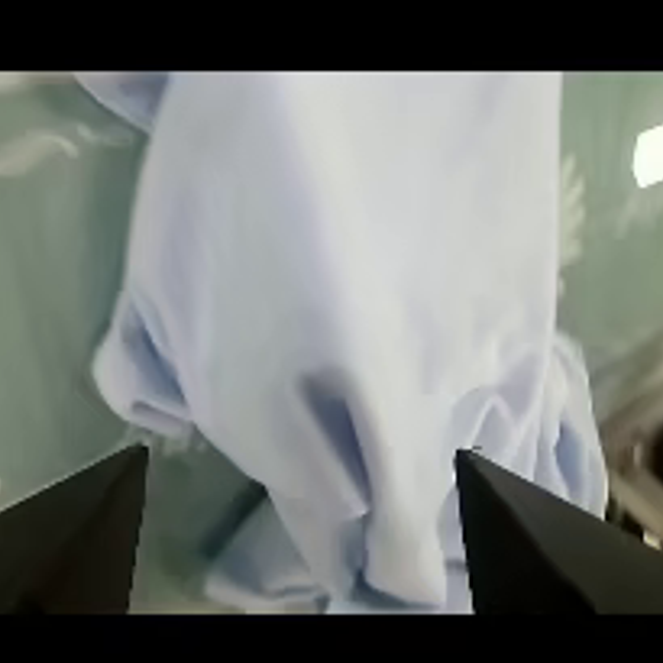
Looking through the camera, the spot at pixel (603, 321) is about 494mm away.
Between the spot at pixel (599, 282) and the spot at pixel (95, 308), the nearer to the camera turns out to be the spot at pixel (95, 308).
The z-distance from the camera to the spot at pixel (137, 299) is 258mm.
